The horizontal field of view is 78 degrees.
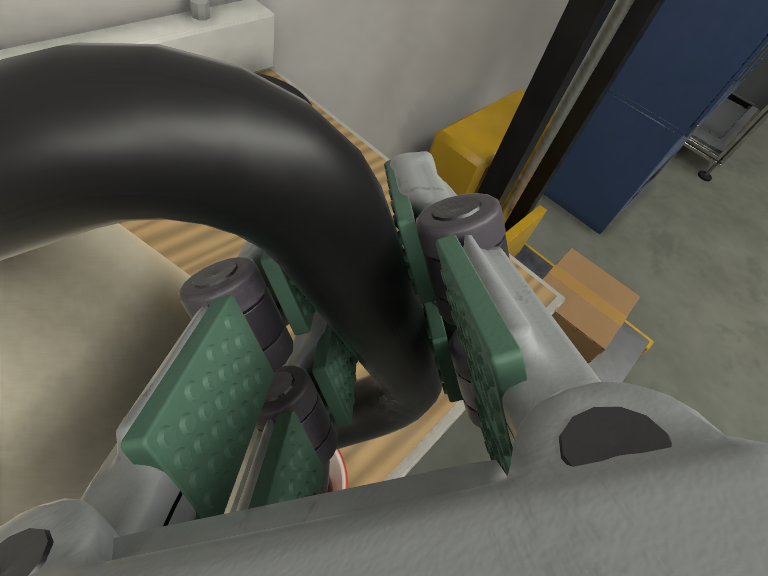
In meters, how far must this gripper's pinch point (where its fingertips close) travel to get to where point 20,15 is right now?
0.601

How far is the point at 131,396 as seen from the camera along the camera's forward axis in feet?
0.355

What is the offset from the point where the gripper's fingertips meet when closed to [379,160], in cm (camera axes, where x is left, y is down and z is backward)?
(0.3, -17.2, -51.6)

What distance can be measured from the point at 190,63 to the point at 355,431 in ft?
0.451

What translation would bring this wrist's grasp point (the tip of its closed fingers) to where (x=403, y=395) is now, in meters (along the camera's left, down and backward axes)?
(-0.009, 0.035, -0.013)

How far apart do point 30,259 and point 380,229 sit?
6.9cm

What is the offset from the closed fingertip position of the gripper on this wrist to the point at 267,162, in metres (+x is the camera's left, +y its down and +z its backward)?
(0.012, -0.014, 0.066)

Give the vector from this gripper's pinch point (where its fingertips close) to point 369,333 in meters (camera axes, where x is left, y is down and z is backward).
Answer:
(0.000, 0.013, 0.027)

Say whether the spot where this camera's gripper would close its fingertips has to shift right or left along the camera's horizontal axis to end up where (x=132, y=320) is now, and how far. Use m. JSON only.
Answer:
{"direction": "left", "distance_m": 0.057}

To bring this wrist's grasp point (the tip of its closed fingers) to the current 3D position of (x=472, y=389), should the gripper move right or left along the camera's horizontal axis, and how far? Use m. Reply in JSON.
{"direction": "right", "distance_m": 0.022}

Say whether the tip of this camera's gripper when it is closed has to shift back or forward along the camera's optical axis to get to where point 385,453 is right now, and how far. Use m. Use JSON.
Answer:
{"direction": "forward", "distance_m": 0.282}

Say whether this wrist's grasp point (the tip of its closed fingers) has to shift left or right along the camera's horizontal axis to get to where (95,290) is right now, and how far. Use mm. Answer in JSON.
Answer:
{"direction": "left", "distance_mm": 61}

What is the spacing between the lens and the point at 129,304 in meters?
0.114

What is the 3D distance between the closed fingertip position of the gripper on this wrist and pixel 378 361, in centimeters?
2.4

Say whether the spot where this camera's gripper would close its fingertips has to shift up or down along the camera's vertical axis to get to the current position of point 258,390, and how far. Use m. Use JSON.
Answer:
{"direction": "down", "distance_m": 0.022}

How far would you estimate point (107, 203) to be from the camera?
6.1 centimetres

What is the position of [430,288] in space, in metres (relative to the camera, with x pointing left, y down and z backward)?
(-0.010, 0.000, -0.099)

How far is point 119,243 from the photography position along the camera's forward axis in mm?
125

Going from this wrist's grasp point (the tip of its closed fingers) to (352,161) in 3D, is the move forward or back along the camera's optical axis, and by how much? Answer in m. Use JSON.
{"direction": "back", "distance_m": 0.056}

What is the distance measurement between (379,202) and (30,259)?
0.227ft
